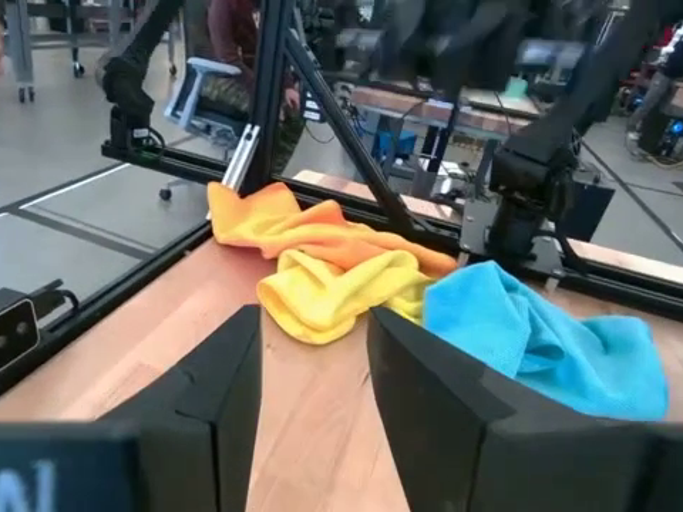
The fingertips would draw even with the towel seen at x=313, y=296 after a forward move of 0.299 metres.
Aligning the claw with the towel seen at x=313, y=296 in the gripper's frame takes 0.025 metres right and 0.135 metres down.
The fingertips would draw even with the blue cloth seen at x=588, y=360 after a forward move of 0.248 metres.
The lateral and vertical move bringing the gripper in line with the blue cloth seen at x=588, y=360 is 0.265 metres right and 0.174 metres down.
